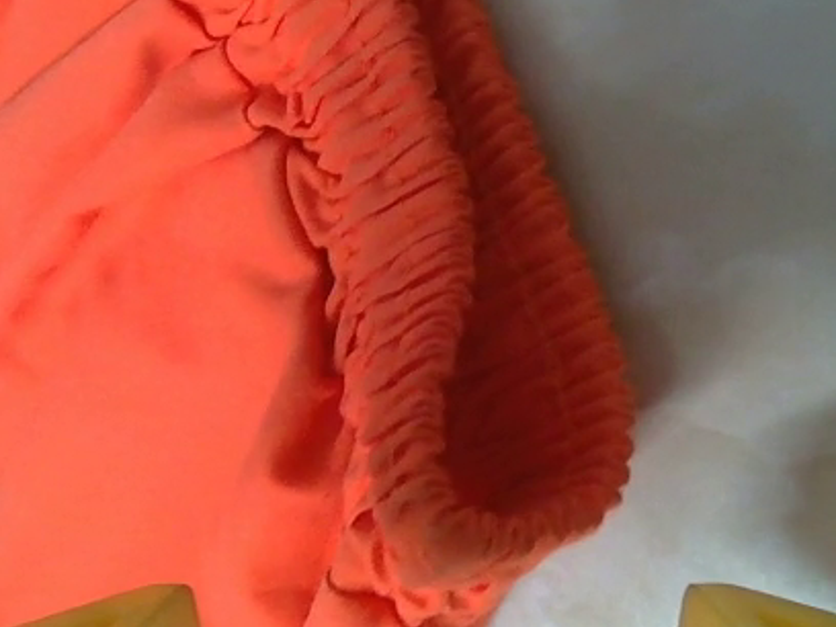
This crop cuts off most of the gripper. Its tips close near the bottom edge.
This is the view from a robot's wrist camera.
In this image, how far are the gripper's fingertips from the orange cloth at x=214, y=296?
75 mm
